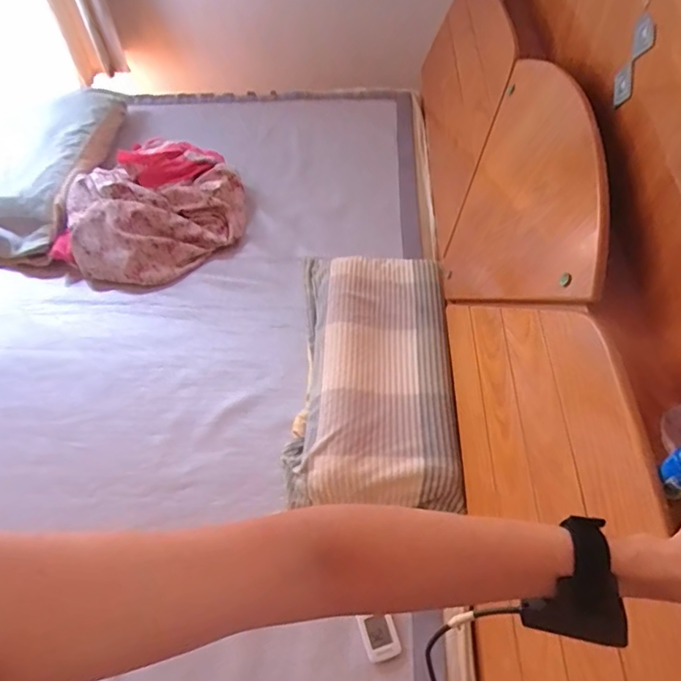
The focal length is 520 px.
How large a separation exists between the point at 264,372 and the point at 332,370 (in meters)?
0.175

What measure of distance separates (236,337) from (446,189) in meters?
0.639

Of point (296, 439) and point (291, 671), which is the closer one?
point (291, 671)

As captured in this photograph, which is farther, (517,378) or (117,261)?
(117,261)

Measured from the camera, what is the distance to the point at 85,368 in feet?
3.730

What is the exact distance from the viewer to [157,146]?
1.490m

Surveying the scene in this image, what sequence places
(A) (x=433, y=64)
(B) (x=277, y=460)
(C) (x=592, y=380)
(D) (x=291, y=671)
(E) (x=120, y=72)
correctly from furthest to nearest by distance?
(E) (x=120, y=72) > (A) (x=433, y=64) > (B) (x=277, y=460) > (D) (x=291, y=671) > (C) (x=592, y=380)

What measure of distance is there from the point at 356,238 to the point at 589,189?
70.0 cm

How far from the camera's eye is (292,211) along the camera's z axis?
1399mm

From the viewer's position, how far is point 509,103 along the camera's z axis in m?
1.061

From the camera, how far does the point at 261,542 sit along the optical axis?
1.020 feet

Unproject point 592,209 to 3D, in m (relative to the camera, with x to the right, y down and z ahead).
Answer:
(0.358, -0.187, 0.734)

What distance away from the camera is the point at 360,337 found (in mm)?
1079

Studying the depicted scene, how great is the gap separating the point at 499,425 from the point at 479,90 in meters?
0.867

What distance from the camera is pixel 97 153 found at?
155.4 centimetres

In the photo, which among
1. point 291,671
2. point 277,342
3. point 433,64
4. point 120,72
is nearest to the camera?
point 291,671

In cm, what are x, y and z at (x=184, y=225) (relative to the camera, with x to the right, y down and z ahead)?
(-40.4, -29.8, 134.1)

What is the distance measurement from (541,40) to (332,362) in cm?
83.8

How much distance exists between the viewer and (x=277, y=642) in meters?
0.811

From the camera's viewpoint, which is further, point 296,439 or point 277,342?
point 277,342

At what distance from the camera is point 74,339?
3.804 ft

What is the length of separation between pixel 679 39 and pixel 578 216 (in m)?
0.234

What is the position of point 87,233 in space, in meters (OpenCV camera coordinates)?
(-0.621, -0.263, 1.267)
